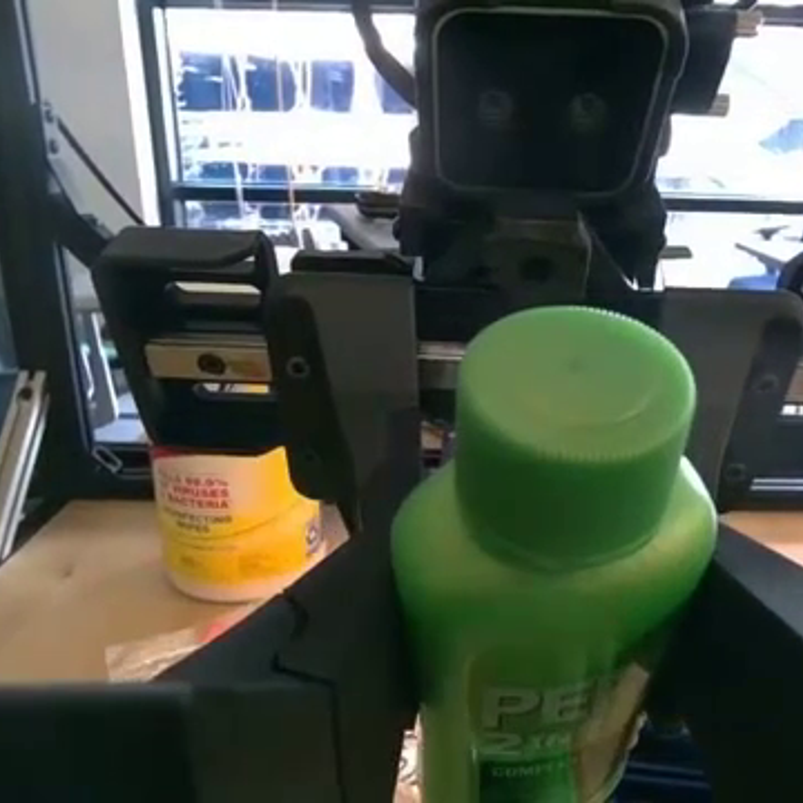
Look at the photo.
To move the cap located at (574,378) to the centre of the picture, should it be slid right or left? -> Left
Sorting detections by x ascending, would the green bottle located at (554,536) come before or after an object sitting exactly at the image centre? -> After
